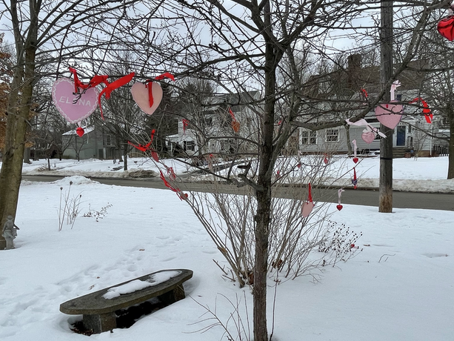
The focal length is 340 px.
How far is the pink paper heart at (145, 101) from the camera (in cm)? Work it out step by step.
Endpoints: (148, 82), (148, 114)
True size: about 19.8 cm
Apparent size = 114 - 82 = 32 px
Distance = focal length * true size / apparent size = 340 * 19.8 / 32 = 210.4 cm
